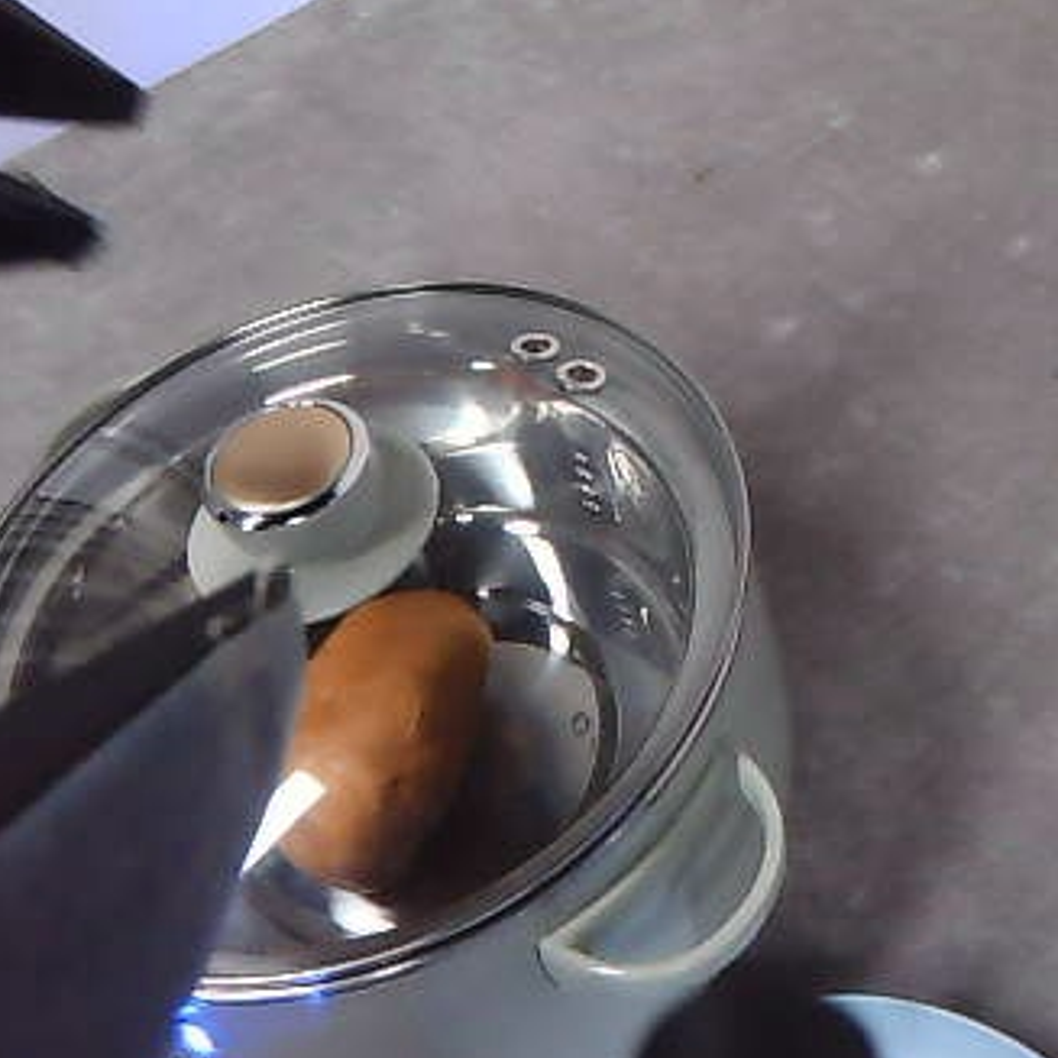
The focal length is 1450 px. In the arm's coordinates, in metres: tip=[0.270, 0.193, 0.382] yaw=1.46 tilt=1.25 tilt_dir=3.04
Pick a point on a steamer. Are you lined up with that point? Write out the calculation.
Steamer: at (648, 875)
Spot straight below the gripper: below the picture
Offset right in the picture ≈ -0.031 m
Offset up in the picture ≈ 0.112 m
Picture right, in the arm's axes = (cos(yaw), sin(yaw)) = (cos(1.46), sin(1.46)) = (0.111, 0.994)
Picture up, in the arm's axes = (-sin(yaw), cos(yaw)) = (-0.994, 0.111)
Move = offset right * picture right + offset up * picture up = -0.031 * (0.111, 0.994) + 0.112 * (-0.994, 0.111) = (-0.115, -0.018) m
Target = tip + move = (0.270, 0.193) + (-0.115, -0.018) = (0.155, 0.175) m
Length of the move = sqrt((-0.115)^2 + (-0.018)^2) = 0.116 m
Lined up (within 0.02 m)? 0.116 >= 0.02, so no
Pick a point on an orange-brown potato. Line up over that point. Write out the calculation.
Orange-brown potato: at (393, 723)
Spot straight below the gripper: below the picture
Offset right in the picture ≈ -0.111 m
Offset up in the picture ≈ 0.171 m
Picture right, in the arm's axes = (cos(yaw), sin(yaw)) = (cos(1.46), sin(1.46)) = (0.111, 0.994)
Picture up, in the arm's axes = (-sin(yaw), cos(yaw)) = (-0.994, 0.111)
Move = offset right * picture right + offset up * picture up = -0.111 * (0.111, 0.994) + 0.171 * (-0.994, 0.111) = (-0.182, -0.091) m
Target = tip + move = (0.270, 0.193) + (-0.182, -0.091) = (0.088, 0.102) m
Length of the move = sqrt((-0.182)^2 + (-0.091)^2) = 0.203 m
Lined up to begin with (within 0.02 m)? 0.203 >= 0.02, so no
